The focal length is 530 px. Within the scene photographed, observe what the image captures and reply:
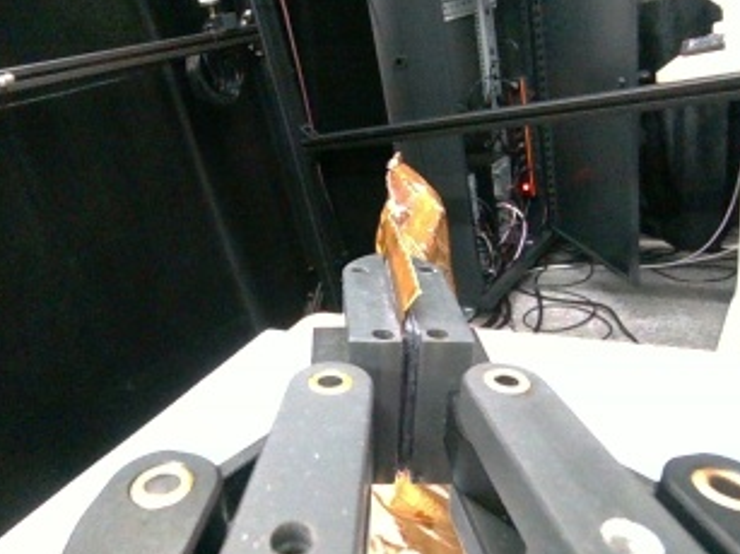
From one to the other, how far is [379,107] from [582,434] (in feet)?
4.58

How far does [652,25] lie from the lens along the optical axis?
1.68 meters

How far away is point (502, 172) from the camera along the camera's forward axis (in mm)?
1940

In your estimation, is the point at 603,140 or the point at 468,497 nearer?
the point at 468,497

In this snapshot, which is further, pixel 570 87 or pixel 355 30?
pixel 570 87

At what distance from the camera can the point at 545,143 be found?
1.91 metres

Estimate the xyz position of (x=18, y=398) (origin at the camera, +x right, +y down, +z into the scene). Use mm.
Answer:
(-674, 234, 961)

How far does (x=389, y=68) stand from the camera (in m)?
1.36

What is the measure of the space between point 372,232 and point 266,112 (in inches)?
17.95

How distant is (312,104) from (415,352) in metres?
1.45

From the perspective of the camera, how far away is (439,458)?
0.09 meters

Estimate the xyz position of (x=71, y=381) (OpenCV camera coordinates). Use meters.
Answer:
(-0.615, 0.216, 1.040)

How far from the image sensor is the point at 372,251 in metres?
1.60

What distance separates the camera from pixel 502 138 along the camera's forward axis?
1.94 m

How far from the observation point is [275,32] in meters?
1.32

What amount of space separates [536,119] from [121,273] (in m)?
0.93

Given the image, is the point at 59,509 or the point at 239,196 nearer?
the point at 59,509

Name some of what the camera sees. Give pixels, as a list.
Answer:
- foil (410,232)
